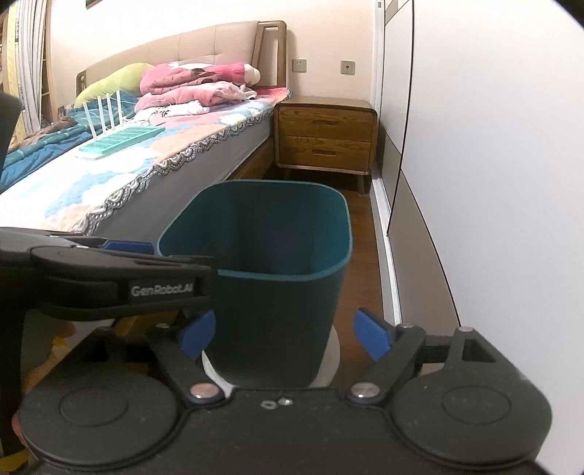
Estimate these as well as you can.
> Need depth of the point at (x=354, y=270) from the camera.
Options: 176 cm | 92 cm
92 cm
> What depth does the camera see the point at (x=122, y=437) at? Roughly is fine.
4 cm
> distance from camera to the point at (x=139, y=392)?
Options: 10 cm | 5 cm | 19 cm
5 cm
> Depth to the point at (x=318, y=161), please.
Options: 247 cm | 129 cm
129 cm
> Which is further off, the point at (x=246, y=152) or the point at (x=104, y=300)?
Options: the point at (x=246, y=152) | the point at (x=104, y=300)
the point at (x=246, y=152)
